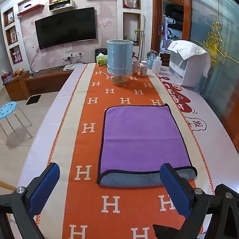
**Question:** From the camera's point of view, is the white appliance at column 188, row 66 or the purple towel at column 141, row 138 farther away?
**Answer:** white appliance

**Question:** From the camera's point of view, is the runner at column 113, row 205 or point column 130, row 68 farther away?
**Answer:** point column 130, row 68

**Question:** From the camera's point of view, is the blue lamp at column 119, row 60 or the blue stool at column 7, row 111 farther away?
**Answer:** blue stool

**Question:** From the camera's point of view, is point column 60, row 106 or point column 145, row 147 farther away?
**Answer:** point column 60, row 106

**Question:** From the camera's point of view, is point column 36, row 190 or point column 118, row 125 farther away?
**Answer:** point column 118, row 125

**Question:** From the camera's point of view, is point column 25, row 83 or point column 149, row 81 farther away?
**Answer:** point column 25, row 83

